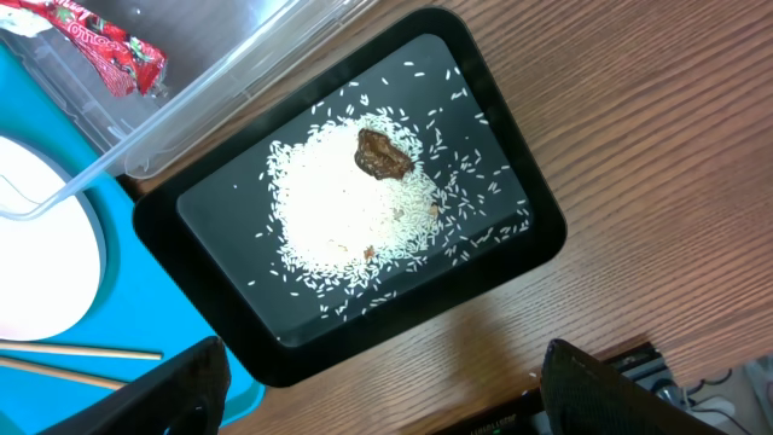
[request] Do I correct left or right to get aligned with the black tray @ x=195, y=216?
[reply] Easy: left.
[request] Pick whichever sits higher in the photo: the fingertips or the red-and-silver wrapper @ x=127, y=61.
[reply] In the photo, the red-and-silver wrapper @ x=127, y=61 appears higher than the fingertips.
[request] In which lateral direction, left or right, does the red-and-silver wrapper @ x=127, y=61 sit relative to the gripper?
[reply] The answer is left.
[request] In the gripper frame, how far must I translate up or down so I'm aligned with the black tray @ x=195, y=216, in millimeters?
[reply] Shift 63 mm down.
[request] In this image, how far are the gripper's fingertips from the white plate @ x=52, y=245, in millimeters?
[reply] About 371 mm straight-line.
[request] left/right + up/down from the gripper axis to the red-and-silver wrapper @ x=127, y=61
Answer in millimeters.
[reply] You'd move 159 mm left and 59 mm up.
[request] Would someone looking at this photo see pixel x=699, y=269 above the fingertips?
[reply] Yes.
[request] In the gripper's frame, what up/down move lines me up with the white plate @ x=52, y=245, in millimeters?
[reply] Shift 91 mm down.
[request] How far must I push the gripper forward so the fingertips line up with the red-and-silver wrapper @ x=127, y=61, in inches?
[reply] 7.2 in along the approach axis.
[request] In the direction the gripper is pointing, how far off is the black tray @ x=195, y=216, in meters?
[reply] Estimated 0.220 m.
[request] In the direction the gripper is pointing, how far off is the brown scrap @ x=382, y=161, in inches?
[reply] 8.0 in or so.
